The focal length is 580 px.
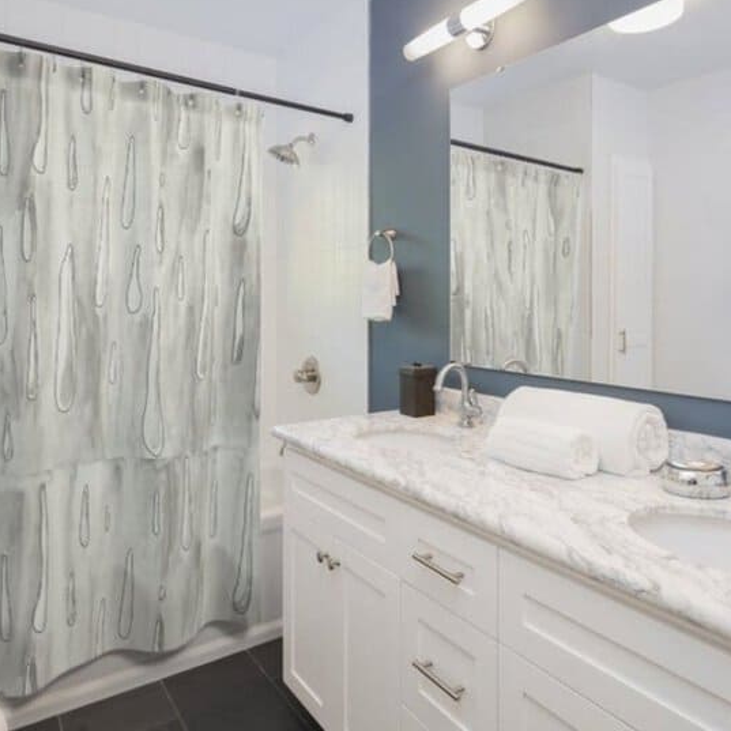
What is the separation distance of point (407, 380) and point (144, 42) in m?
1.83

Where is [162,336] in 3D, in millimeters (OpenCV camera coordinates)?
(-658, -93, 1913)

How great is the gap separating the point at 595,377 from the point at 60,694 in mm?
1906

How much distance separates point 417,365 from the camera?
189 centimetres

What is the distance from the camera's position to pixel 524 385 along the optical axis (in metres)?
1.64

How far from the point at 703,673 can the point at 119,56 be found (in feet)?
8.91

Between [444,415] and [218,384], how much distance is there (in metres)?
0.78

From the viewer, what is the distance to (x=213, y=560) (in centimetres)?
208

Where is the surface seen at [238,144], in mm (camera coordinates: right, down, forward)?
(-430, -752, 1987)

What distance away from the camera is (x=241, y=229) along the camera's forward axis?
2009 mm

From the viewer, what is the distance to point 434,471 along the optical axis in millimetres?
1262

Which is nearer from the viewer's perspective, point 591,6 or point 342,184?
point 591,6

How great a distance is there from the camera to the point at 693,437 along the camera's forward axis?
1.23m

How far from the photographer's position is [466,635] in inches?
42.7

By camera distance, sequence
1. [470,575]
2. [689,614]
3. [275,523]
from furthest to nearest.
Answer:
[275,523]
[470,575]
[689,614]

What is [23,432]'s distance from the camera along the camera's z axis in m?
1.74

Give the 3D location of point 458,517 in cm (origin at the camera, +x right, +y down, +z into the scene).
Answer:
(17, 28, 107)

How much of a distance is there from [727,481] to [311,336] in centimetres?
178

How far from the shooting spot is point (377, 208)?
2128mm

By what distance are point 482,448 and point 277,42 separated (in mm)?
2098

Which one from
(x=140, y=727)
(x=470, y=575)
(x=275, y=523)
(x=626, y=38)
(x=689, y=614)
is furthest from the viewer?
(x=275, y=523)

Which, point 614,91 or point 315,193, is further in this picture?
point 315,193

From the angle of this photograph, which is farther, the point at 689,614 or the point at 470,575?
the point at 470,575
